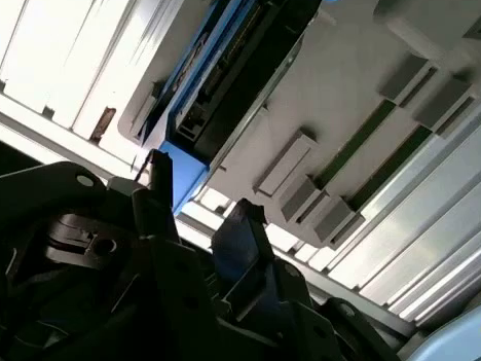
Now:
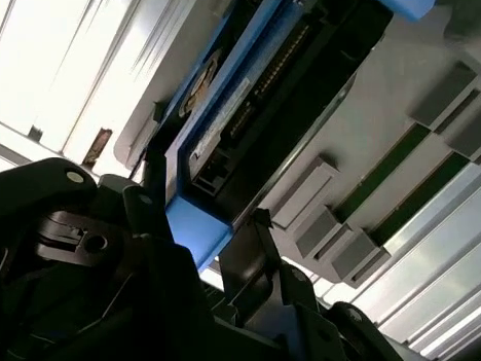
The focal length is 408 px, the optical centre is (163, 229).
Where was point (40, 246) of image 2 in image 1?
moved
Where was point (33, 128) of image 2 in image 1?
[46, 107]
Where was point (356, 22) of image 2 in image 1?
[294, 3]
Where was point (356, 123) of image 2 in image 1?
[331, 100]
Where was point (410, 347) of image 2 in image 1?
[389, 309]
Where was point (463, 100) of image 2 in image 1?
[423, 77]
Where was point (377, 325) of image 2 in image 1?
[360, 290]
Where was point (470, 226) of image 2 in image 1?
[439, 195]
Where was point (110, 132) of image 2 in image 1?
[114, 110]
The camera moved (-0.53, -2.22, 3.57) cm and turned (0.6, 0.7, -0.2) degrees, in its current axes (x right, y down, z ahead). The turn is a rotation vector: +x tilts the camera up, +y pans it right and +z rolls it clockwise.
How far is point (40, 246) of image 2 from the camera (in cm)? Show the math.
Match in image 1: it moved, so can't triangulate
Depth ~ 10.2 cm
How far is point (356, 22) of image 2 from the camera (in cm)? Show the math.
Match in image 1: (294, 3)
Lens distortion: small
With the camera's turn undone = (294, 3) rotated by (-0.6, -0.7, 0.2) degrees = (289, 10)
Shift in x = 289 - 356 = -67 px
Pixels from centre = 289 - 163 = 126 px
Depth = (focal length * move right - pixels from centre * move ahead) / shift = (408 * (-0.53) - 126 * 3.57) / (-67) = (-216.24 - 449.82) / (-67) = -666.06 / (-67) = 9.9 cm
